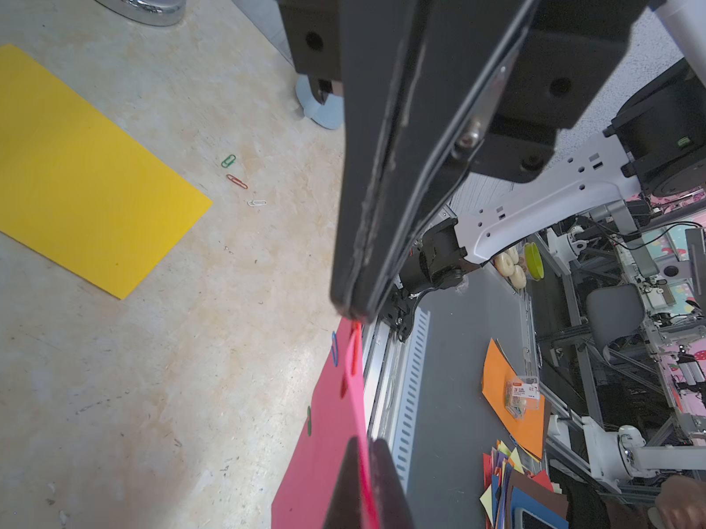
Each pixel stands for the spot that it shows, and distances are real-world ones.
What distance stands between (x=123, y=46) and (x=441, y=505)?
70.3 cm

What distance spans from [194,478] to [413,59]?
0.332 m

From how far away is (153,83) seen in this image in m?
0.377

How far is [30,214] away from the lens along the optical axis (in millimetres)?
260

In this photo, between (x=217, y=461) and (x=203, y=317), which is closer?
(x=217, y=461)

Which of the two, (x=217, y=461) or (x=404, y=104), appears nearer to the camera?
(x=404, y=104)

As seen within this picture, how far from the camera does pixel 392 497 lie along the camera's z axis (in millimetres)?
65

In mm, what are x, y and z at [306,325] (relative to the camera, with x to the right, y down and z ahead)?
(-60, 77, 388)

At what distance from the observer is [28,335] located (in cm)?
23.1

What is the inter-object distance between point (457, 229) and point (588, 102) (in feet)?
1.146

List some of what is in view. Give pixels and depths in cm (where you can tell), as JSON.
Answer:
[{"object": "yellow document", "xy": [48, 169], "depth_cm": 27.9}, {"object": "red paperclip", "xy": [355, 348]}]

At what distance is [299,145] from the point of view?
0.505m

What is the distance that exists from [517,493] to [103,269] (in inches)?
26.59

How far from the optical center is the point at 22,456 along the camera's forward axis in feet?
0.678

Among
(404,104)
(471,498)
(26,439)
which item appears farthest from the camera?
(471,498)

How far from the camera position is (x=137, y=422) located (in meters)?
0.250

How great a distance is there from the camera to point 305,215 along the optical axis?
1.504 feet

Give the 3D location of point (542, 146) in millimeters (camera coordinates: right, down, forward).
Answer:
(65, -38, 101)
